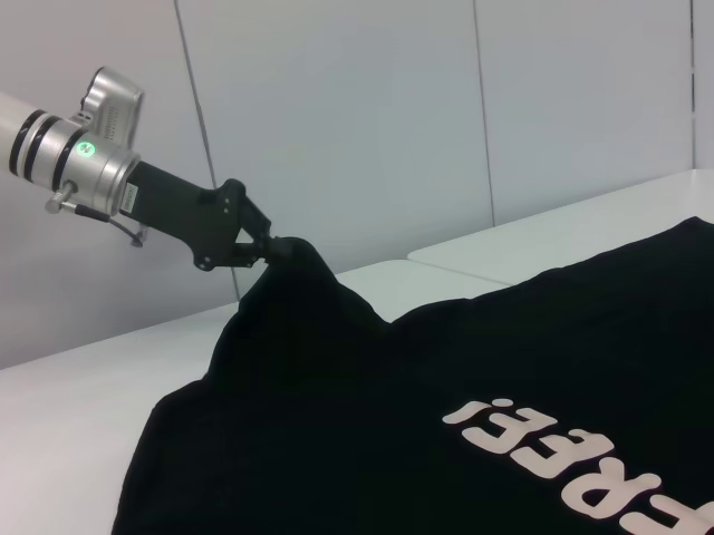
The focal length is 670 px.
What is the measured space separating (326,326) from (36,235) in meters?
0.383

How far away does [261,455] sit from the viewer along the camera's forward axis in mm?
432

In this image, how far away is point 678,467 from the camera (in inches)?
14.05

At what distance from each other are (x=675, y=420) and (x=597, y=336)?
141 millimetres

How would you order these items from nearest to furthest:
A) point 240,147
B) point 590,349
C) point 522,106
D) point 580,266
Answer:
point 590,349 < point 580,266 < point 240,147 < point 522,106

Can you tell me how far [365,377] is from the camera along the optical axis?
51.8 cm

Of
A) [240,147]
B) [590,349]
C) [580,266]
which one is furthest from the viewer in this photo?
[240,147]

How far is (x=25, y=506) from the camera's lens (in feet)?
1.377

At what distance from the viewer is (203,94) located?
0.798 meters

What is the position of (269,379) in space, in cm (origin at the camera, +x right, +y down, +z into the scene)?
(-7.4, 8.7, 53.3)

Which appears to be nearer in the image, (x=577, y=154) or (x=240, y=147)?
(x=240, y=147)

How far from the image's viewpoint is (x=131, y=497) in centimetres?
40.3

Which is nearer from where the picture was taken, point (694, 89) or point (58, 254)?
point (58, 254)

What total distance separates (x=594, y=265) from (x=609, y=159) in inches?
16.38

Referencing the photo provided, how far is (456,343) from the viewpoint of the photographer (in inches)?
22.10

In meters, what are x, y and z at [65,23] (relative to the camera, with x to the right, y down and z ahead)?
(-0.318, -0.262, 0.727)

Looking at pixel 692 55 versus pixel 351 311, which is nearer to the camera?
pixel 351 311

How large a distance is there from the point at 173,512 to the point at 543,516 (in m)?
0.200

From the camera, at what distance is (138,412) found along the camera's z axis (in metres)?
0.530

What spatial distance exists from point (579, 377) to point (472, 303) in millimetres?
181

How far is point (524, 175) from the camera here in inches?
39.48

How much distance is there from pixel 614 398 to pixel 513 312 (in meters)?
0.182

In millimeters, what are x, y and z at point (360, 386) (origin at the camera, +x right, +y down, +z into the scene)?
(-2, 87, 505)
